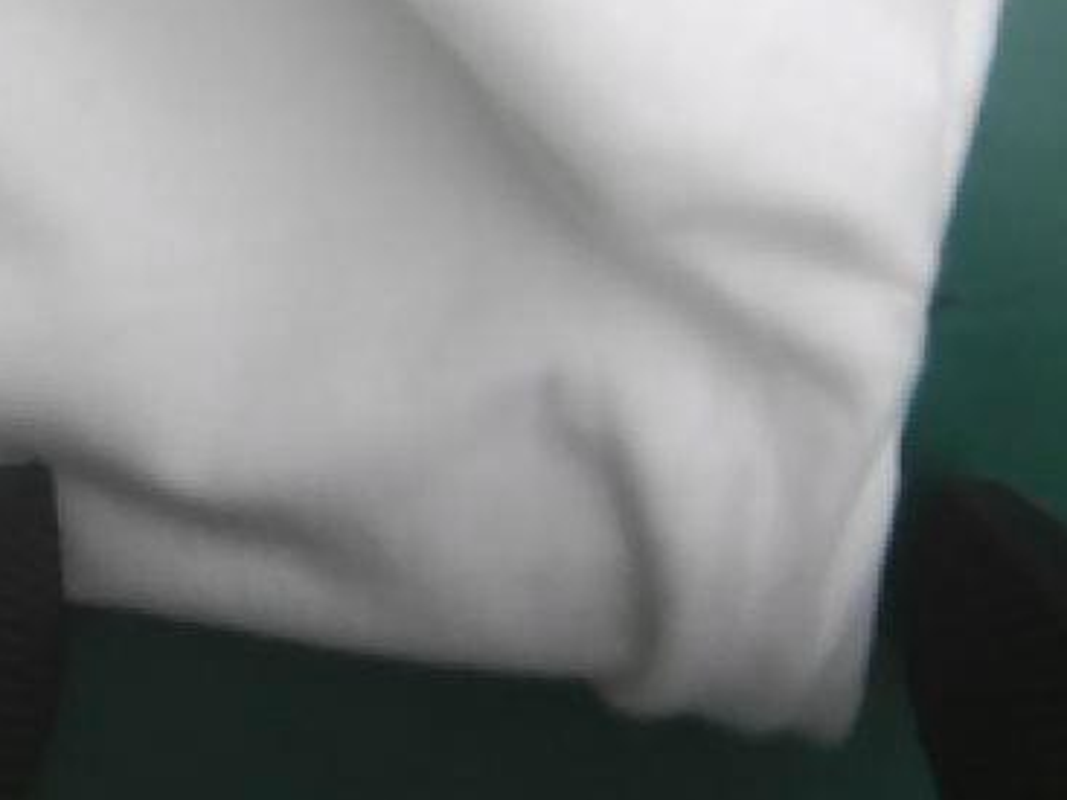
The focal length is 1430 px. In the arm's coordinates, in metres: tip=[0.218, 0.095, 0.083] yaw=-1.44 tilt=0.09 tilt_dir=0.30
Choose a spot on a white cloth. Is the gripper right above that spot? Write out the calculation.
White cloth: pixel (332, 59)
Where the gripper would land: (491, 541)
Gap right in the picture ≈ -0.013 m
Gap up in the picture ≈ 0.043 m
Picture right, in the arm's axes = (cos(yaw), sin(yaw)) = (cos(-1.44), sin(-1.44)) = (0.130, -0.991)
Picture up, in the arm's axes = (-sin(yaw), cos(yaw)) = (0.991, 0.130)
Move = gap right * picture right + gap up * picture up = -0.013 * (0.130, -0.991) + 0.043 * (0.991, 0.130) = (0.041, 0.018) m
New position = tip + move = (0.218, 0.095) + (0.041, 0.018) = (0.259, 0.113) m
Length of the move = sqrt(0.041^2 + 0.018^2) = 0.045 m
Lined up (within 0.02 m)? 0.045 >= 0.02, so no
